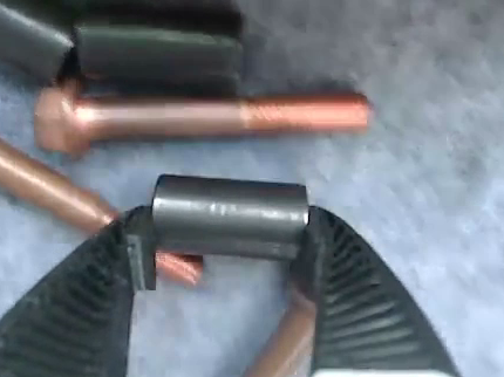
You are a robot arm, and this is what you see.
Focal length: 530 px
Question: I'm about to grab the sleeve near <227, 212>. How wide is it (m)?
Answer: Maybe 0.016 m.

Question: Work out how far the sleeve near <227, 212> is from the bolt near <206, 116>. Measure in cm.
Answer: I'd say 2.2 cm.

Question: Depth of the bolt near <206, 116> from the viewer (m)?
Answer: Its depth is about 0.120 m.

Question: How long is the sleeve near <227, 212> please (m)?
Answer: I'd say 0.033 m.

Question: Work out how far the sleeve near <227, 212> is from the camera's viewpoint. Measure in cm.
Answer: Looks like 11.3 cm.

